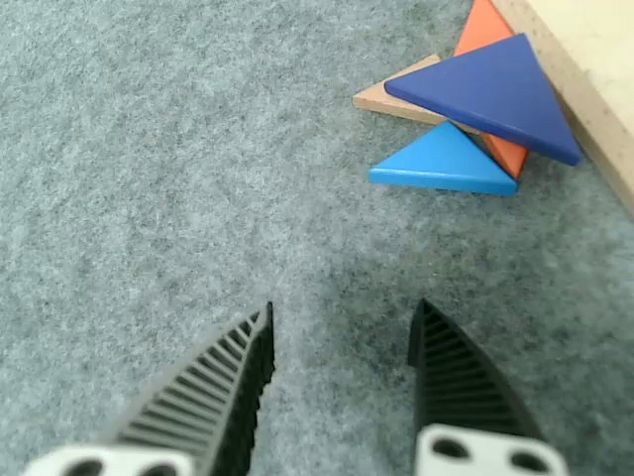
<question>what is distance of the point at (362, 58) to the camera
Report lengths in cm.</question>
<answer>~17.0 cm.</answer>
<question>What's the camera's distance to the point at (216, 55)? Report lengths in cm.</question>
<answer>~19.2 cm.</answer>
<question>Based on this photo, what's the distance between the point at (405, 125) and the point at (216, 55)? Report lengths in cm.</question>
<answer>~8.9 cm.</answer>
